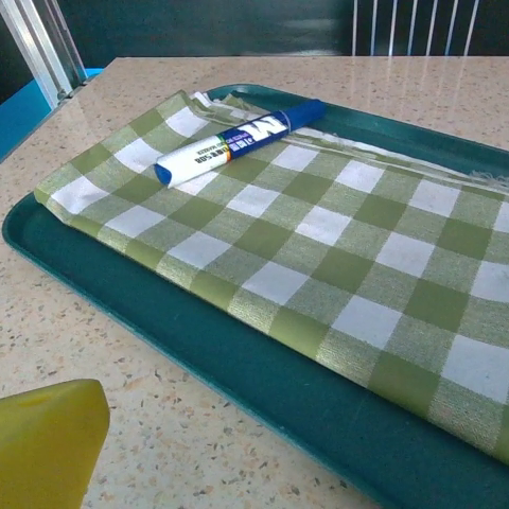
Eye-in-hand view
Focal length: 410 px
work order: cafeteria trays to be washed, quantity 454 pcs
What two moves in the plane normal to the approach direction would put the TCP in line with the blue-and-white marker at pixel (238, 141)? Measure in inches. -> left: 1.9, up: 0.6
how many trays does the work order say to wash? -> 454 pcs
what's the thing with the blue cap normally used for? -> it's used for writing or drawing.
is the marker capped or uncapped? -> it's capped
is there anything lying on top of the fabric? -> yes, there is
